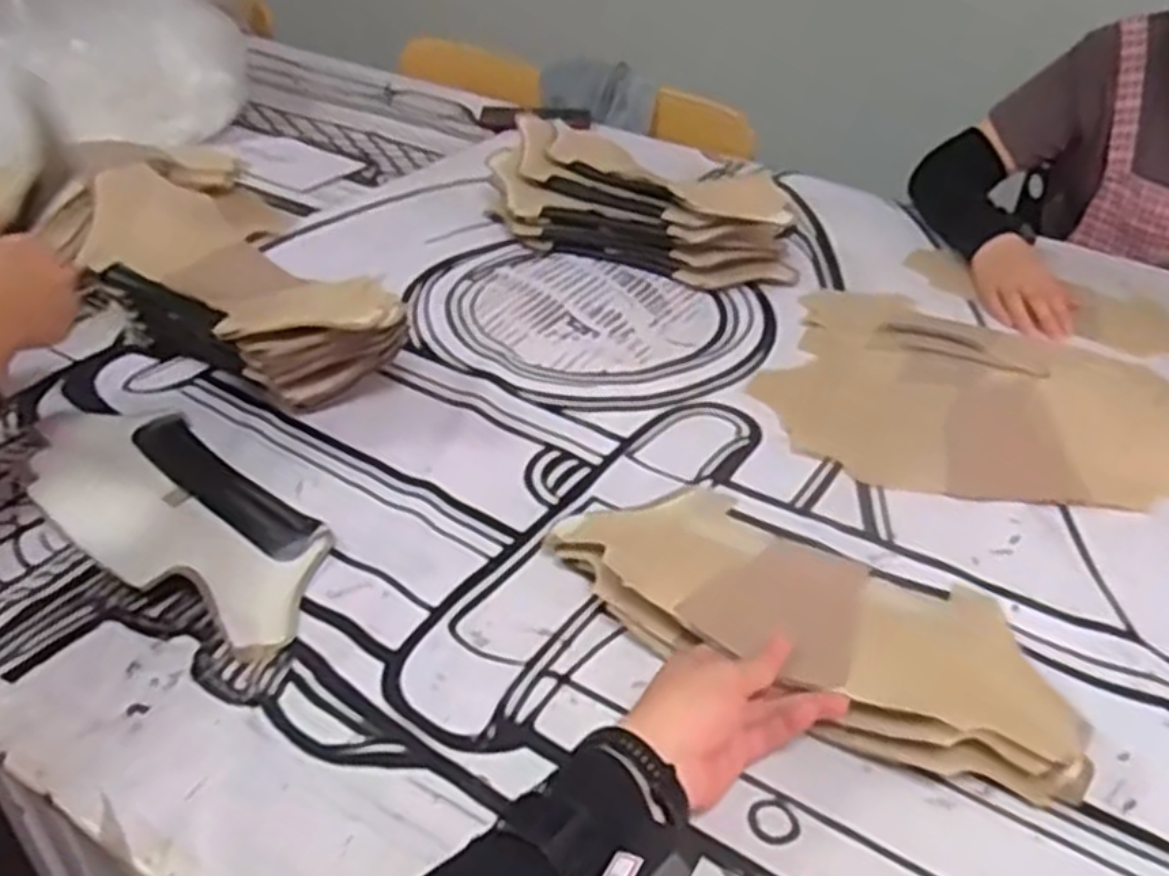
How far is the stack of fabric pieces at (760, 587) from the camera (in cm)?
66.4
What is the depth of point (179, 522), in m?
0.796
